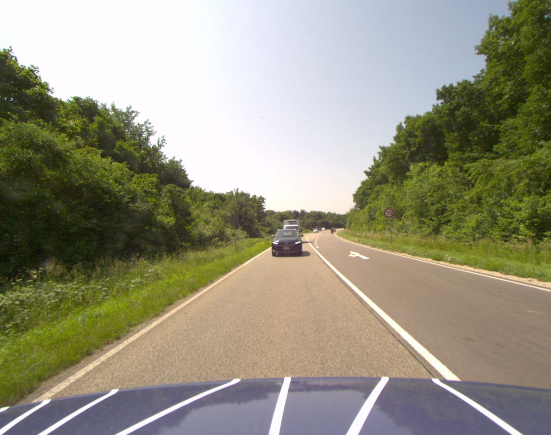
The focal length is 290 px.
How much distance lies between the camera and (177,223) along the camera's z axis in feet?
61.2

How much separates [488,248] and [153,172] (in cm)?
3651

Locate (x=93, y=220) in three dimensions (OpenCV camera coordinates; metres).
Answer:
(-7.63, 0.15, 12.52)

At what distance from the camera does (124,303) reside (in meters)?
7.34

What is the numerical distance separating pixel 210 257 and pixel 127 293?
8032mm

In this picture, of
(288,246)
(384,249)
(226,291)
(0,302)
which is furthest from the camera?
(384,249)

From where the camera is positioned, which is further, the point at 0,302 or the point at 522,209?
the point at 522,209

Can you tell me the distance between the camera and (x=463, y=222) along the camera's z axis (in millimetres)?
18454

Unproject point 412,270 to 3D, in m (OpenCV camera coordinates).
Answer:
(5.10, 1.99, 10.32)

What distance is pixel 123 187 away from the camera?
15805mm

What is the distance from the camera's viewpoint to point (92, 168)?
1186cm

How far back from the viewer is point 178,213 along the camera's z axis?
753 inches

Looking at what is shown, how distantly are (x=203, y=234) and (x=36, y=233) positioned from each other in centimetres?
1476

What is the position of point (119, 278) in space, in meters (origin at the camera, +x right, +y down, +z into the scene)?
(-4.70, 1.87, 8.84)

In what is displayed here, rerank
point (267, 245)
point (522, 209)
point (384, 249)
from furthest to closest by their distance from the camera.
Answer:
point (267, 245) > point (384, 249) > point (522, 209)

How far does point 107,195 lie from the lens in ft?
41.4

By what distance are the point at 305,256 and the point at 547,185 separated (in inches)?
493

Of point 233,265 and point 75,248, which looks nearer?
point 75,248

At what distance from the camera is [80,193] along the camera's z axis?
11753mm

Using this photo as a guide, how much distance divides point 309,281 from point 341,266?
366 centimetres

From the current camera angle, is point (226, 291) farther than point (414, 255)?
No

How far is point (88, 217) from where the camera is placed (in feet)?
40.8

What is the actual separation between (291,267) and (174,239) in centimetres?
840
